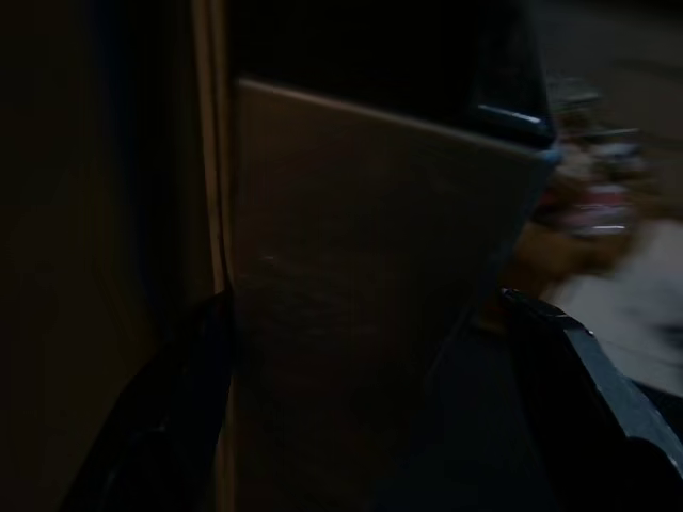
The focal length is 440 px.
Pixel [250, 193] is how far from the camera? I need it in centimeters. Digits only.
7.0
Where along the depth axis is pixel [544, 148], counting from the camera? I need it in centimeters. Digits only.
6.2
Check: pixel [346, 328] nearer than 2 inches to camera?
Nope
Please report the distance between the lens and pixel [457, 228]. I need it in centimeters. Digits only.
7.0
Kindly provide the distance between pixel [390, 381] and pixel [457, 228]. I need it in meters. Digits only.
0.041
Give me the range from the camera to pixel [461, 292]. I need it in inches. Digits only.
3.0
